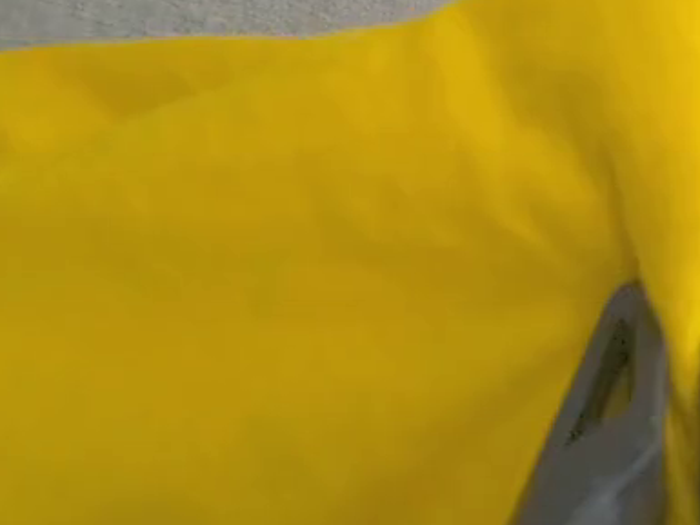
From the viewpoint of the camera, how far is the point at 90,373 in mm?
155

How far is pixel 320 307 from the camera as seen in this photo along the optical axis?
14.1 centimetres

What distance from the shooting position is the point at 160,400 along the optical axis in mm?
151

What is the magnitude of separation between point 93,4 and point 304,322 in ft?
0.37

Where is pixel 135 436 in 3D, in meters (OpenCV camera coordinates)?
(-0.030, 0.026, 0.152)

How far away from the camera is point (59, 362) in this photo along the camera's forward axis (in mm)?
157

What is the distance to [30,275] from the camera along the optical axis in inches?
6.27

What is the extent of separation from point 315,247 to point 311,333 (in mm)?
13

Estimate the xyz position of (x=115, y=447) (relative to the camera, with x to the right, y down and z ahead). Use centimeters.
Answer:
(-3.3, 2.8, 15.3)

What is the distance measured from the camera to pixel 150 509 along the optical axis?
151mm

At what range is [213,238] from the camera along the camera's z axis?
146 millimetres

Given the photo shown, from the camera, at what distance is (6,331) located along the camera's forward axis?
16.0cm

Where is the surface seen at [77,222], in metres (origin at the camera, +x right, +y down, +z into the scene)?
(-0.040, -0.006, 0.156)

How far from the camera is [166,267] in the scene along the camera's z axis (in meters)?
0.15
